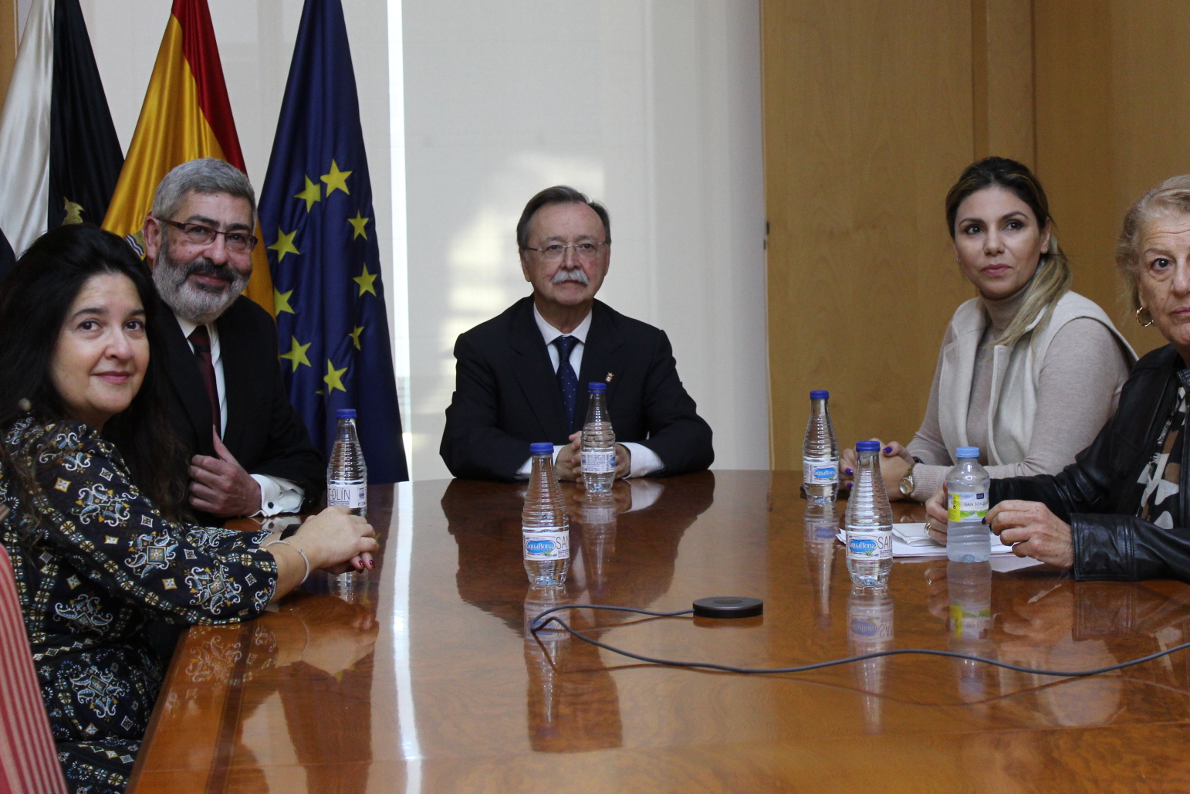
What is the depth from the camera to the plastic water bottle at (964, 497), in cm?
202.5
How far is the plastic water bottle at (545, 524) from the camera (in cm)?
188.4
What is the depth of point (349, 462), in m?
2.53
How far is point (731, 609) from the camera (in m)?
1.72
